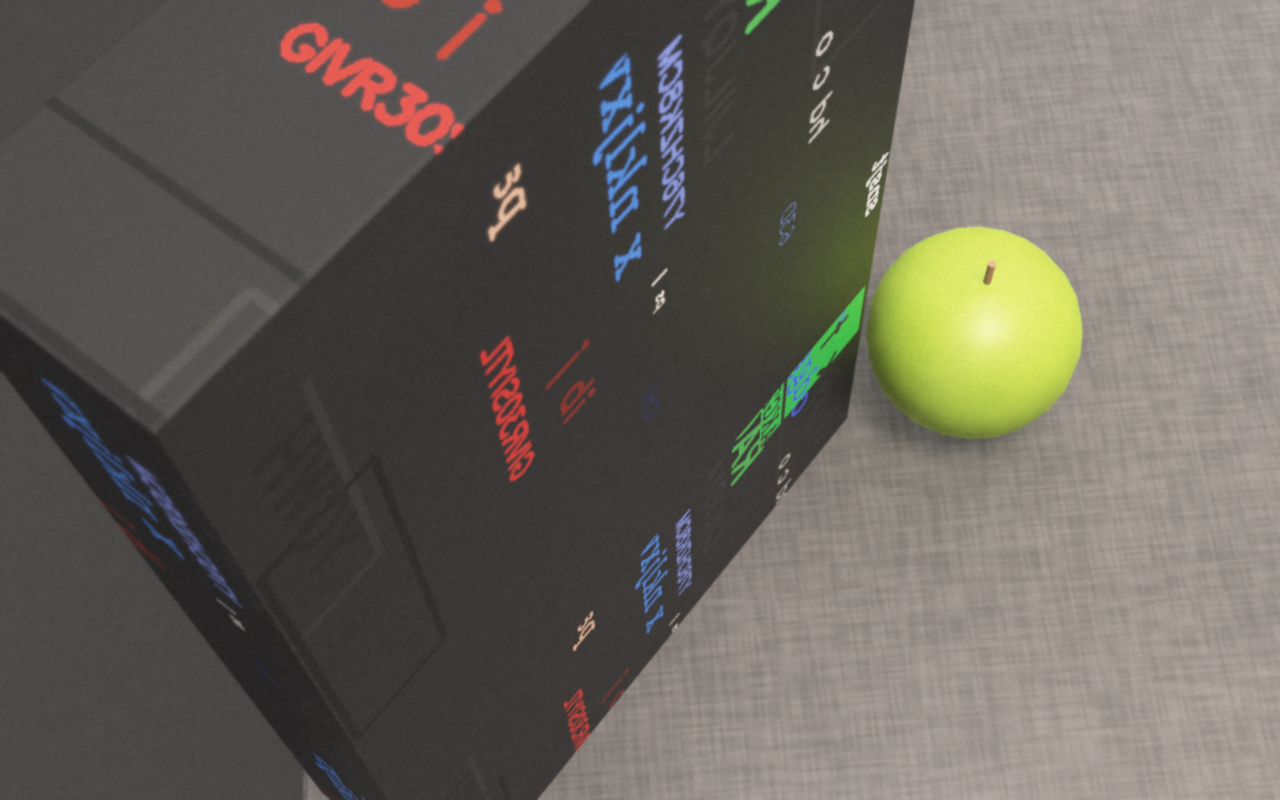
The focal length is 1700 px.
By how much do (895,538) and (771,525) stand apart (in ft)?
0.128

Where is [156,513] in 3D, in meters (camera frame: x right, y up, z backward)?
(-0.079, -0.019, -0.278)

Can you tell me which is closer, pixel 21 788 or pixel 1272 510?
pixel 1272 510

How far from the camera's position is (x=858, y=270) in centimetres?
46.3

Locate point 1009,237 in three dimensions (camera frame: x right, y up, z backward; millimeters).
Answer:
(113, 50, -520)

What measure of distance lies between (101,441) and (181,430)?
0.038 metres

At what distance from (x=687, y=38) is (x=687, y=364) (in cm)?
11.2

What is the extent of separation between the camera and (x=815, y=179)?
0.388 m

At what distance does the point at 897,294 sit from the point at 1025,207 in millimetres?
99

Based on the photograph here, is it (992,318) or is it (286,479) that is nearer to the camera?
(286,479)

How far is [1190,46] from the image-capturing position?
0.620 meters

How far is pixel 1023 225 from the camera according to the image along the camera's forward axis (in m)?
0.587

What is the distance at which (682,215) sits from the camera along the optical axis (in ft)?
1.091

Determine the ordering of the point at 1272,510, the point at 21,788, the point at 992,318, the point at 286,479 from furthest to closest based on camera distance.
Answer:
the point at 21,788, the point at 1272,510, the point at 992,318, the point at 286,479

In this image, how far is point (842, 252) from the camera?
17.32 inches

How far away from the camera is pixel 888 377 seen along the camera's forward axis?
52.2 centimetres

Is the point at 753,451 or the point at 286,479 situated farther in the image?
the point at 753,451

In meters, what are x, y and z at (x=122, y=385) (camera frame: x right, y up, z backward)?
(-0.068, 0.002, -0.224)

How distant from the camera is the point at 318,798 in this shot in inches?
19.76

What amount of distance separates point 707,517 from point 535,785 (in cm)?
9.2

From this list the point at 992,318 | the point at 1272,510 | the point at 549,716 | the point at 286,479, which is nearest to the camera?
the point at 286,479

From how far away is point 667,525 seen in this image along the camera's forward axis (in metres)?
0.448

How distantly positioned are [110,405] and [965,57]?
45.5cm
